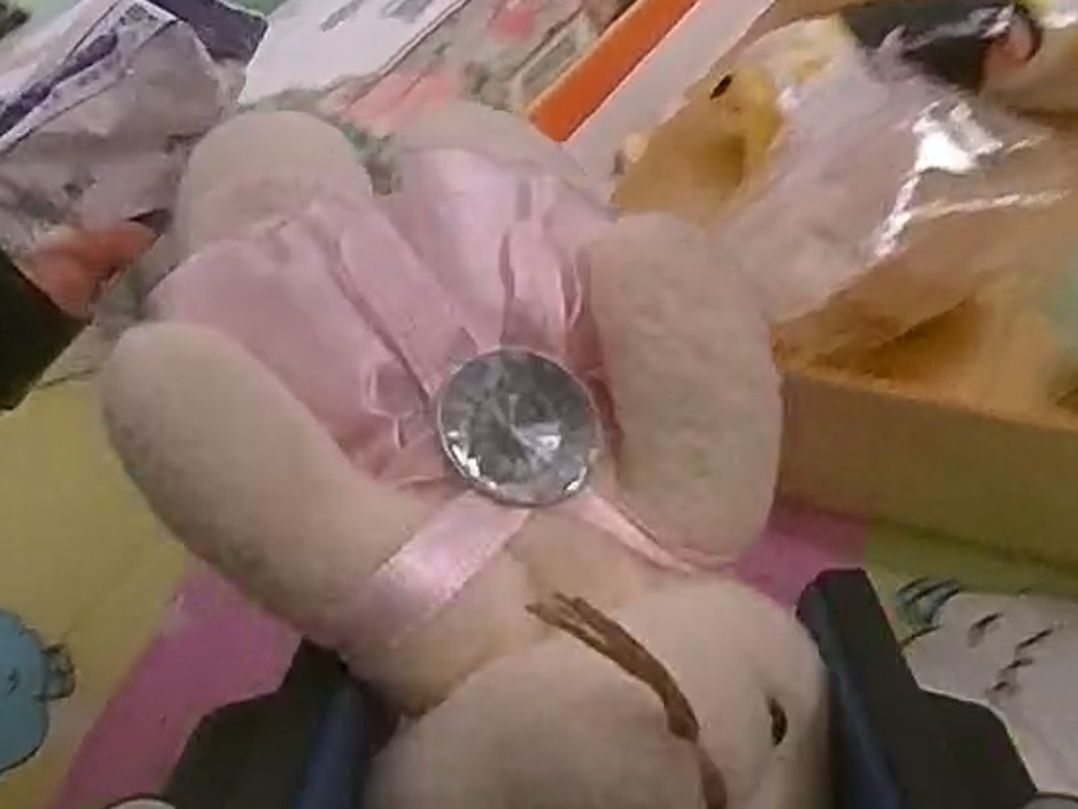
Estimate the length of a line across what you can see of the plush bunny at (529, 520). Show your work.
Actual size ≈ 4.9 cm
Edge pixels: (295, 627), (779, 408)
Apparent size = √((779 − 295)² + (627 − 408)²) = 531 px
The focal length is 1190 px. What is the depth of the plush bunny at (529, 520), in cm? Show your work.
Distance = focal length × actual size / apparent size = 1190 × 4.9 / 531 = 11.0 cm
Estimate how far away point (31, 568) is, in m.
0.225
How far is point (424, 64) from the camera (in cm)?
25.0
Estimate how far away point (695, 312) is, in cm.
11.2
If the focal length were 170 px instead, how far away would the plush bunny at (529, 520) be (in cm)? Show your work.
Distance = focal length × actual size / apparent size = 170 × 4.9 / 531 = 1.6 cm
